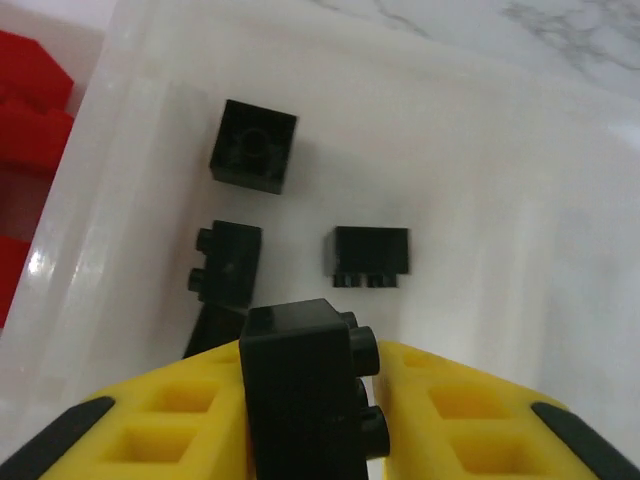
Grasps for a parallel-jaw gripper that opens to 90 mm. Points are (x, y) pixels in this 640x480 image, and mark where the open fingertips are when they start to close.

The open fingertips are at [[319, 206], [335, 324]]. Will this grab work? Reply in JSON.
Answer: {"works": true}

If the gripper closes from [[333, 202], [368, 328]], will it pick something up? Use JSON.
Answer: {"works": true}

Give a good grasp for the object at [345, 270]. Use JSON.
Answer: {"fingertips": [[357, 213], [359, 315]]}

